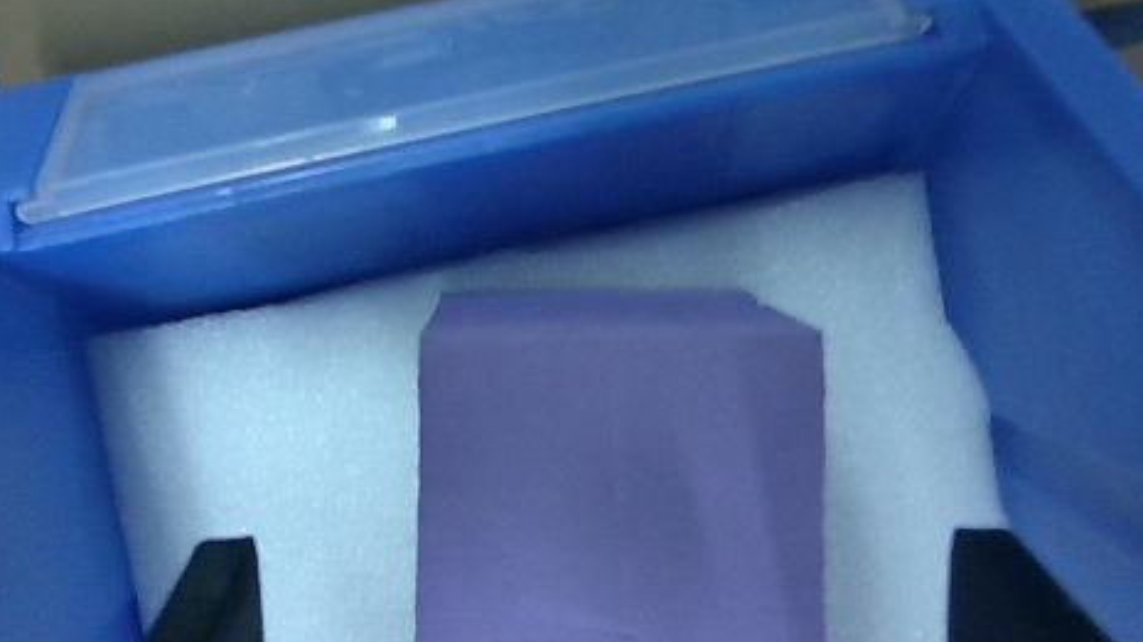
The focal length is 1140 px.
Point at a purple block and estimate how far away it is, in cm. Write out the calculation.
Position in the image: (625, 441)
Edge pixels: (421, 516), (822, 516)
Span in the image = 822 - 421 = 401 px
Actual span ≈ 5.7 cm
Distance = focal length × actual span / span in the image = 1140 × 5.7 / 401 = 16.2 cm
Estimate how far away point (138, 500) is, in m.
0.222
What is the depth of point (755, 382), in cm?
16.4
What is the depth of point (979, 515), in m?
0.222
